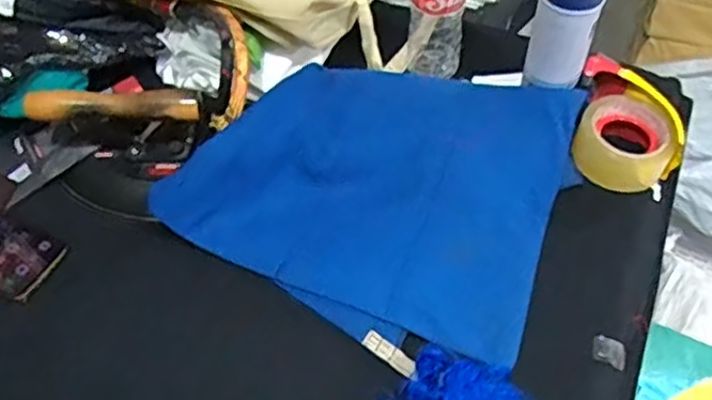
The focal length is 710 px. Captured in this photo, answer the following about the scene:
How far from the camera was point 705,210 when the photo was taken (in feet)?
4.162

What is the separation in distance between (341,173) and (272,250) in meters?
0.110

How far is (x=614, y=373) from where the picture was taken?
64.0 centimetres

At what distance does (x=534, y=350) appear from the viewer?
2.152 ft

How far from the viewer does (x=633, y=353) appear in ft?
2.154

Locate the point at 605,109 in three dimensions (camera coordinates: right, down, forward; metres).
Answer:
(0.273, -0.099, 0.776)

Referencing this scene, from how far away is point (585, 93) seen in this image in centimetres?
80.2

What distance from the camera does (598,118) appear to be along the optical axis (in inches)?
30.56

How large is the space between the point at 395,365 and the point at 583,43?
0.401 m

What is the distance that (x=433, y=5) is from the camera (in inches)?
30.59

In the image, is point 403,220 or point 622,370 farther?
point 403,220

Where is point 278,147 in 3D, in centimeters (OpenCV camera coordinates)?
(-8.1, -5.5, 74.0)

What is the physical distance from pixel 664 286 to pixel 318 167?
73.2 centimetres

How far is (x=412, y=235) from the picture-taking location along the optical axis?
27.73 inches

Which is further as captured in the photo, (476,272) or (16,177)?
(16,177)

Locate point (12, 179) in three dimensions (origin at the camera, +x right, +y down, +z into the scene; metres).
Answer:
(-0.372, -0.023, 0.768)

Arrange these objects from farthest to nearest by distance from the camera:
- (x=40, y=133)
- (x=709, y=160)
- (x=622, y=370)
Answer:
(x=709, y=160) → (x=40, y=133) → (x=622, y=370)

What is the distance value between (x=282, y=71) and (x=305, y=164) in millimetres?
148

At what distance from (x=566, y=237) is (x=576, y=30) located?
21.9 cm

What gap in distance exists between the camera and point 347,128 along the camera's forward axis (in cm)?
75.8

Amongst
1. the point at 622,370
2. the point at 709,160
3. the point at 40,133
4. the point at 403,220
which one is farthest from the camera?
the point at 709,160

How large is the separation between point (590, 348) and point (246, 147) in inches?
15.34

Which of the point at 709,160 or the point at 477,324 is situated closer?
the point at 477,324
